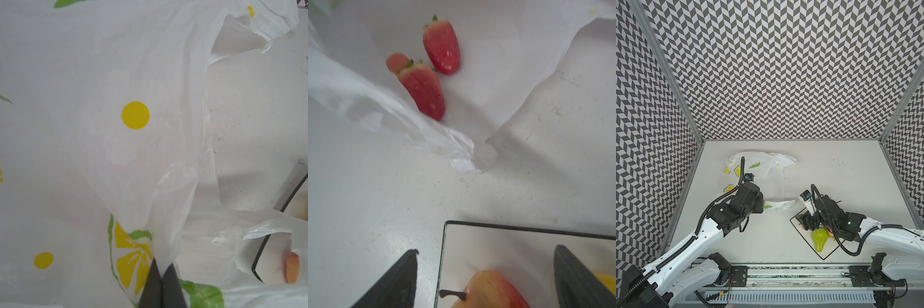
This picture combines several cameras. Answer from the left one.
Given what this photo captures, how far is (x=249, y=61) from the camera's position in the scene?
387 millimetres

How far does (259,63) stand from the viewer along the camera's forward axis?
390mm

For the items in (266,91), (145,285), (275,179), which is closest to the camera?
(145,285)

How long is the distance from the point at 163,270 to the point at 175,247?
1.3cm

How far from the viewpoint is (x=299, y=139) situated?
33.8 cm

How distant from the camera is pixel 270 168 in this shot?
305 millimetres

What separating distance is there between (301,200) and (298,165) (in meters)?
0.063

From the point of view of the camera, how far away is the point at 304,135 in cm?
34.4

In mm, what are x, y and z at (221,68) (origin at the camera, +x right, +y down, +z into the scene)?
(137, -163, 364)

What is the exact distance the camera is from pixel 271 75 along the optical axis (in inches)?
15.21

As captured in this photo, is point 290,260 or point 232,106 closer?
point 290,260

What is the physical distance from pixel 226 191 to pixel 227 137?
9.1 centimetres

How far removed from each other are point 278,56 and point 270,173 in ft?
0.902

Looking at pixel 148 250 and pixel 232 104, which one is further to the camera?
pixel 232 104

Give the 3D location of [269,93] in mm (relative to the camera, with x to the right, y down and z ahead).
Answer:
(238, -116, 366)

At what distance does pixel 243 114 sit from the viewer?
1.099 ft

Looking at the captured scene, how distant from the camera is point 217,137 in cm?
30.6

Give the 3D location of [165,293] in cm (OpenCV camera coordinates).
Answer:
(0.4, 4.9, 6.3)

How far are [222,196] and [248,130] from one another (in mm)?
132

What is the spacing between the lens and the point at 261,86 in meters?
0.368

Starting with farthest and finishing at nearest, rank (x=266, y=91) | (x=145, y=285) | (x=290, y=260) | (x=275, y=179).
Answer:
(x=266, y=91) → (x=275, y=179) → (x=290, y=260) → (x=145, y=285)

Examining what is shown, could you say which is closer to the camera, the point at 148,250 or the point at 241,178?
the point at 148,250

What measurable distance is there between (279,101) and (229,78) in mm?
114
